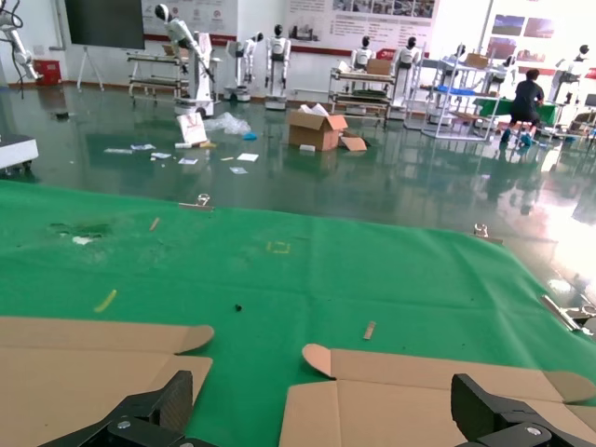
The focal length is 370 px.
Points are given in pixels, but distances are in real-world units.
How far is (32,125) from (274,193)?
3235 mm

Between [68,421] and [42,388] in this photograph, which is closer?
[68,421]

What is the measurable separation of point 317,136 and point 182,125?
140.9cm

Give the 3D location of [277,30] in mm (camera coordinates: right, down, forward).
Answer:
(-363, -3229, 5984)

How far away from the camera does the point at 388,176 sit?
3616mm

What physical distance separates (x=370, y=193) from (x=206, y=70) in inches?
128.54

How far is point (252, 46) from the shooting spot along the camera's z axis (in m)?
6.327

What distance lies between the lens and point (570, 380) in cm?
38.3

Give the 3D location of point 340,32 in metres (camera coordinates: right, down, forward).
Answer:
(0.655, -3.142, 5.878)

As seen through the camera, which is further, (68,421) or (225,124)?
(225,124)

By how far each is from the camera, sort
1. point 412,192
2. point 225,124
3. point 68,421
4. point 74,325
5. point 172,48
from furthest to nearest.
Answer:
point 172,48 → point 225,124 → point 412,192 → point 74,325 → point 68,421

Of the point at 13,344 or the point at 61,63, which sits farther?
the point at 61,63

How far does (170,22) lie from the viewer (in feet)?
15.100

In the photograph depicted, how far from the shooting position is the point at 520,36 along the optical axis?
529.3cm

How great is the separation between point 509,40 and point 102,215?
6.408 m

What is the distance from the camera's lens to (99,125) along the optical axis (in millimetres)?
4380

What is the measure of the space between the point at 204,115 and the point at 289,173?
252.6 cm

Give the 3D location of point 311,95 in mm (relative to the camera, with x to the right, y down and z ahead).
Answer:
(202, -2284, 6380)

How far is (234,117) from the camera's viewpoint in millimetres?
5035

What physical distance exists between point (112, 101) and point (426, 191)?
16.304ft

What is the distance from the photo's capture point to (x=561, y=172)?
4269mm

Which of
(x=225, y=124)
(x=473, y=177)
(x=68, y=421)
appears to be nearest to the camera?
(x=68, y=421)

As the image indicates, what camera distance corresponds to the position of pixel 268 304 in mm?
484
